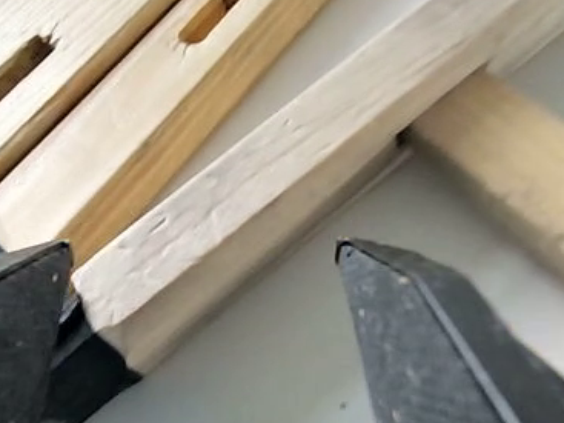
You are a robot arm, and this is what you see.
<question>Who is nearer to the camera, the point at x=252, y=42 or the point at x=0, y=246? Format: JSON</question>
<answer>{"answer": "point at x=0, y=246"}</answer>
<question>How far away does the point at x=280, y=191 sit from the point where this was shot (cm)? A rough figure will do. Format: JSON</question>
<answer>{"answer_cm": 10}</answer>
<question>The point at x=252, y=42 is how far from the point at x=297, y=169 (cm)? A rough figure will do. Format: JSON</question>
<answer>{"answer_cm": 6}</answer>
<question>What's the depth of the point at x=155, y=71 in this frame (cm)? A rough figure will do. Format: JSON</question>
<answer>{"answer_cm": 14}</answer>
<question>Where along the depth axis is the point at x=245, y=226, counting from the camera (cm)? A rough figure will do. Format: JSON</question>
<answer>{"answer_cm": 10}</answer>
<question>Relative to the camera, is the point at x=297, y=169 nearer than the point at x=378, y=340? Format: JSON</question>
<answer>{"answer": false}</answer>
